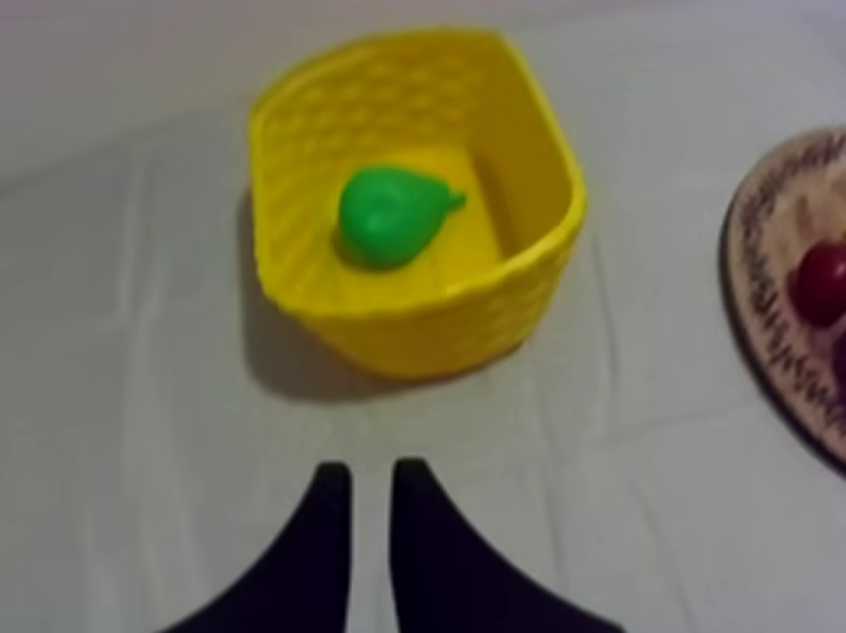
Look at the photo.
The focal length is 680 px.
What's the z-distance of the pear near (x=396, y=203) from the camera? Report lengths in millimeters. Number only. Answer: 462
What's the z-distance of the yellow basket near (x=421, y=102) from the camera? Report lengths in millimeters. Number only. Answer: 512
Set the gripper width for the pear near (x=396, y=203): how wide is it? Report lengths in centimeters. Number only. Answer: 7.0
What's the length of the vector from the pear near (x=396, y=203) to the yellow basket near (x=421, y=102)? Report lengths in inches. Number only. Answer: 4.2
